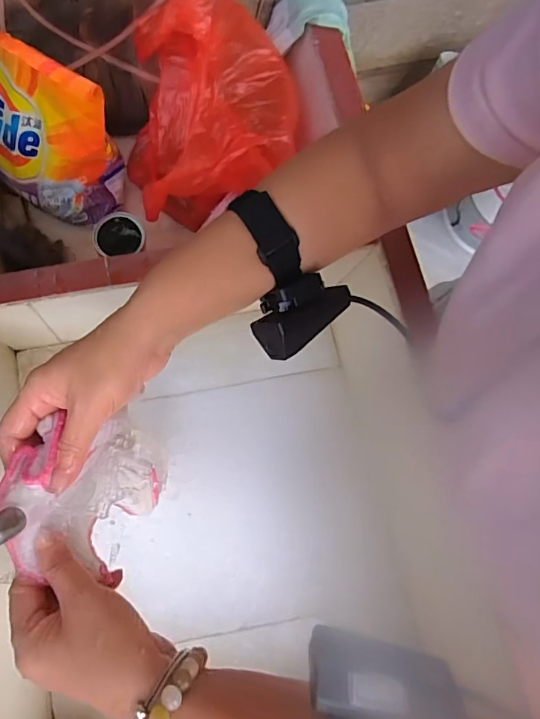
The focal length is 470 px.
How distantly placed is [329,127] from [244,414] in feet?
1.349

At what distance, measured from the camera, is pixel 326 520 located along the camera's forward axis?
25.59 inches

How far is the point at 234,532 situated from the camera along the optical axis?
619 mm

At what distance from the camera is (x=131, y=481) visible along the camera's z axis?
1.634ft

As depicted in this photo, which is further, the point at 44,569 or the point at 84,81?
the point at 84,81

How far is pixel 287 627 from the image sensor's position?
1.989 ft

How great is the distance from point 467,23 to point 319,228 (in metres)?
1.244

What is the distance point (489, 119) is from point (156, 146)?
0.455 metres

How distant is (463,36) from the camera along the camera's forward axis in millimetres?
1258

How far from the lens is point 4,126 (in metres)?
0.527

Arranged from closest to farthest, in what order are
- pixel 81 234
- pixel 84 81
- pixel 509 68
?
1. pixel 509 68
2. pixel 84 81
3. pixel 81 234

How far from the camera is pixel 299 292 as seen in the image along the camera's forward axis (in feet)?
1.075

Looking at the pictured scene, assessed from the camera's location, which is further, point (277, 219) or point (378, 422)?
point (378, 422)

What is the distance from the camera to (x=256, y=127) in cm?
54.1

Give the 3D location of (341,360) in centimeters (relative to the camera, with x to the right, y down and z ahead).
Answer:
(8.9, -0.5, 71.8)

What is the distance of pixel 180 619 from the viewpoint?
22.43 inches

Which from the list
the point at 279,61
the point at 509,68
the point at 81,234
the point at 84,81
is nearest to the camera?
the point at 509,68

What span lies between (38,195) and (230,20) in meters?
0.328

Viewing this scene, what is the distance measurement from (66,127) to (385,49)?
1023 millimetres

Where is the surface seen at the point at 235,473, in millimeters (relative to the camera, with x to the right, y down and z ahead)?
(-58, 149, 644)

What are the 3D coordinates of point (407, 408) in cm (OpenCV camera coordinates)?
(17.3, 6.1, 71.0)

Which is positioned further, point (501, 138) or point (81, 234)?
point (81, 234)

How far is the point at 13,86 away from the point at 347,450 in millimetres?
627
